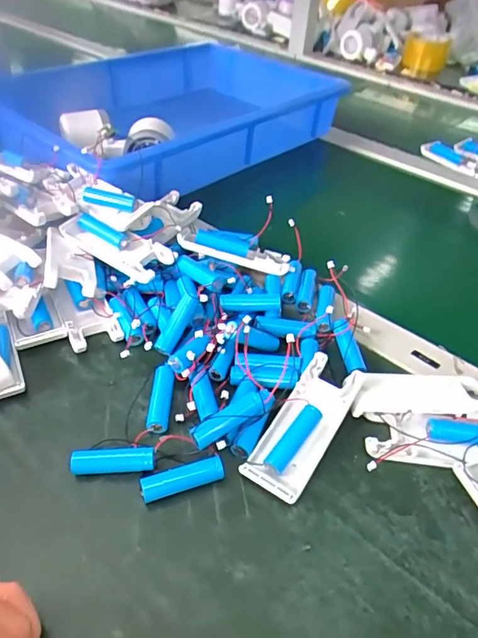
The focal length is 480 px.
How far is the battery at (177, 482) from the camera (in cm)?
29.5
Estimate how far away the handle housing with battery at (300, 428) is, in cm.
32.1
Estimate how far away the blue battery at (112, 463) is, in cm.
29.7
